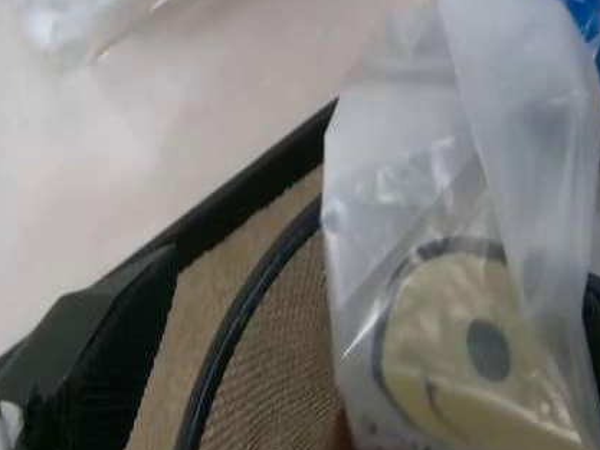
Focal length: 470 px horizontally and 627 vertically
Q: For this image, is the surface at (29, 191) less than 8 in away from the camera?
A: No
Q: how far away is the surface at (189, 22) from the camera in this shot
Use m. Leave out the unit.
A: 0.392
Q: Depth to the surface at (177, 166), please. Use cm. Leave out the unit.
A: 46.2
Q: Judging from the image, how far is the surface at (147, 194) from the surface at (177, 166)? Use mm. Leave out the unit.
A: 37
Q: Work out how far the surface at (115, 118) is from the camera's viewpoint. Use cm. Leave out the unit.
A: 41.1
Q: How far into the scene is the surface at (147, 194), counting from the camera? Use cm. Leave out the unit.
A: 46.5
